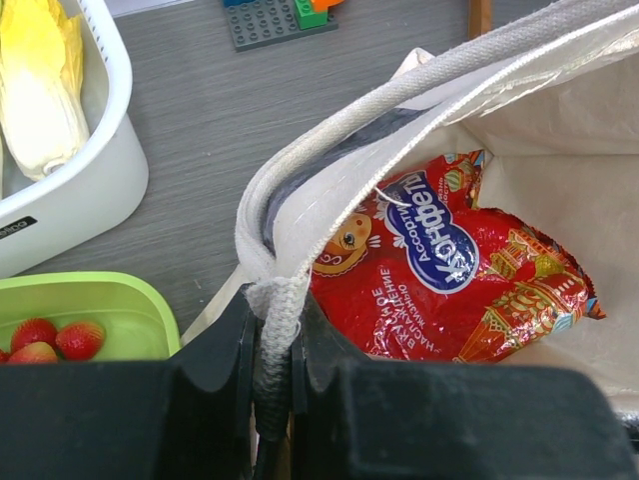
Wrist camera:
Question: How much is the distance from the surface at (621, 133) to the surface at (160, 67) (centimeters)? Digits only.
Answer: 45.6

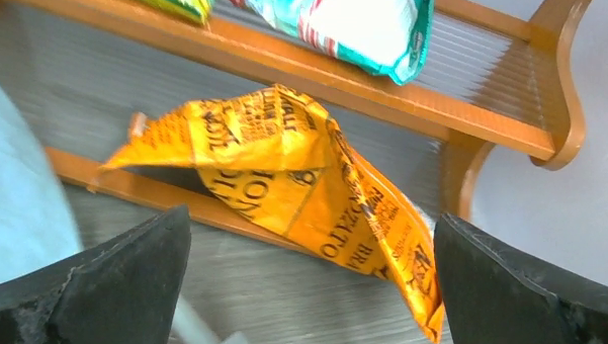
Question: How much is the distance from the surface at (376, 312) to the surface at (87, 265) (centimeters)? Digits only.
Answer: 29.3

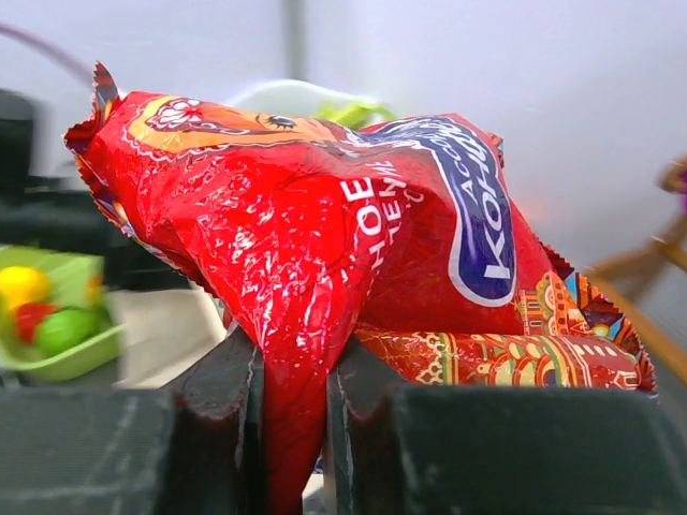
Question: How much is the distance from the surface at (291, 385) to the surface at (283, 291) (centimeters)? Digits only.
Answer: 2.0

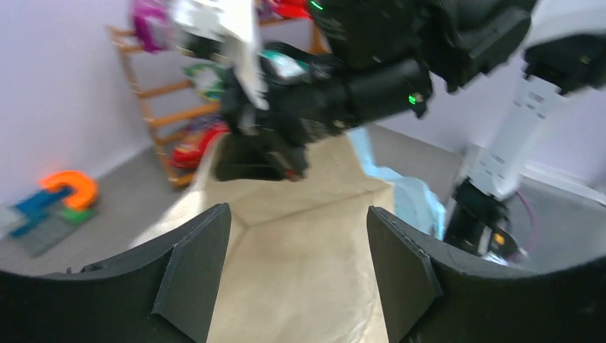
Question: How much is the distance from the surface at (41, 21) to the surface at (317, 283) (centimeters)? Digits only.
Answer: 64.2

